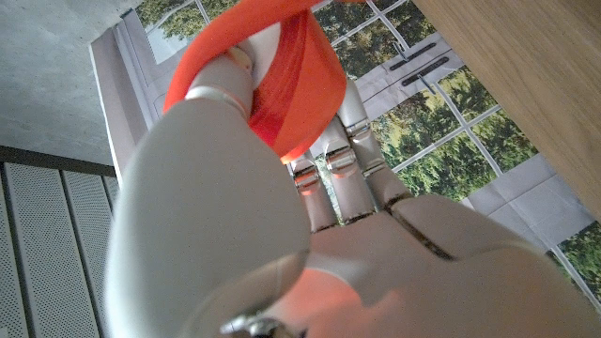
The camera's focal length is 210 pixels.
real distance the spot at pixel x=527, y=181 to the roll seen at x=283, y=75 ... 0.589 meters.
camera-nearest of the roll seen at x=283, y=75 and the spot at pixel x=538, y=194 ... The roll seen at x=283, y=75.
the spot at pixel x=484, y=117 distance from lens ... 0.459 meters.
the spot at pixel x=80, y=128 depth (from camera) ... 1.040 meters.
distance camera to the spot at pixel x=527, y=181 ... 0.429 meters.
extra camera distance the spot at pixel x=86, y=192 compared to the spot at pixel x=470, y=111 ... 0.685 meters.
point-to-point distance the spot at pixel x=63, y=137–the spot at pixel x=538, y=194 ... 1.768 meters.
